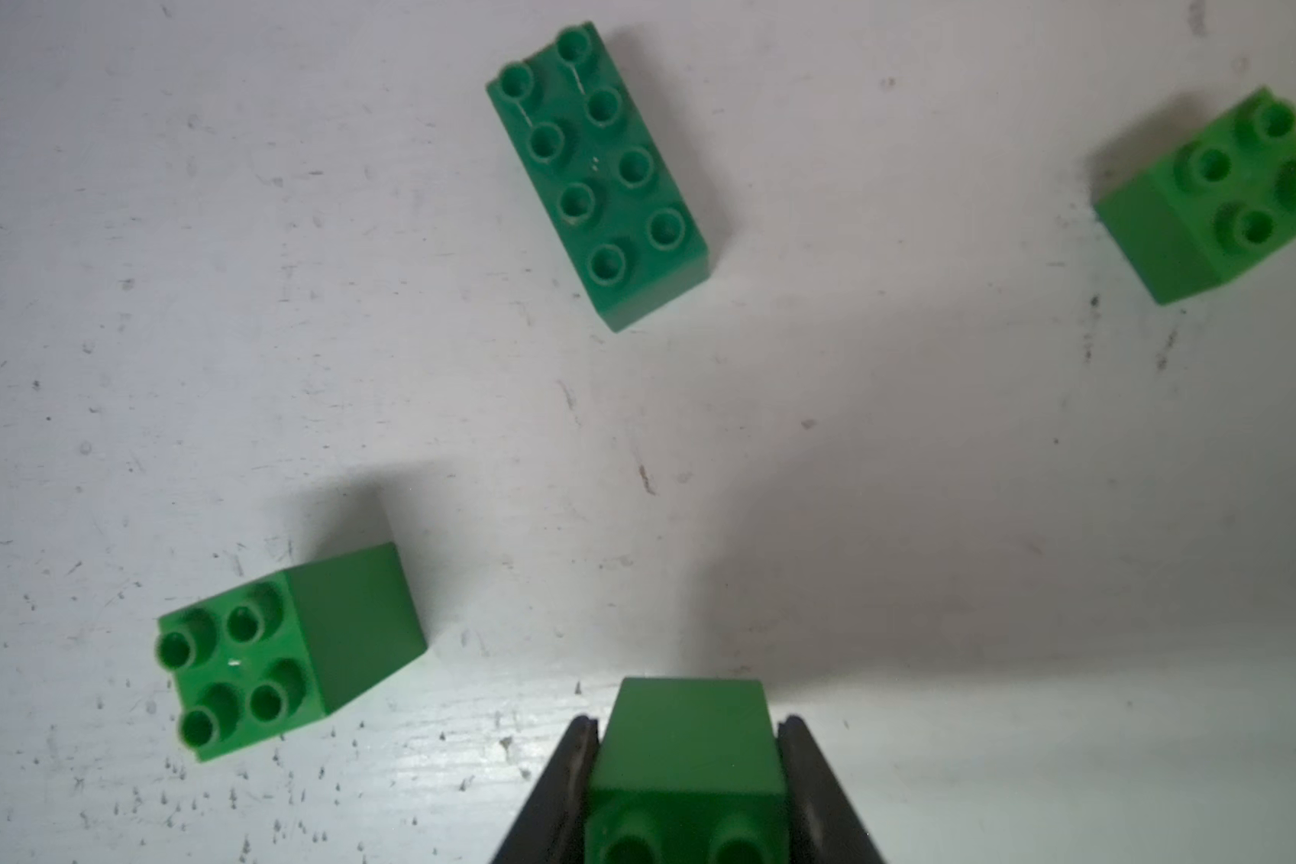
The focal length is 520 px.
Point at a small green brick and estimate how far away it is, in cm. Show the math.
Pixel: (276, 651)
Endpoints: (263, 578), (316, 718)
Size in pixels = sqrt((316 - 263)**2 + (718 - 578)**2) = 150 px
True size ~ 3.1 cm
Depth = focal length * true size / size in pixels = 520 * 3.1 / 150 = 10.7 cm
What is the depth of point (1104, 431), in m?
0.139
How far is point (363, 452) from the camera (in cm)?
15.0
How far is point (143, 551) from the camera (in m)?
0.153
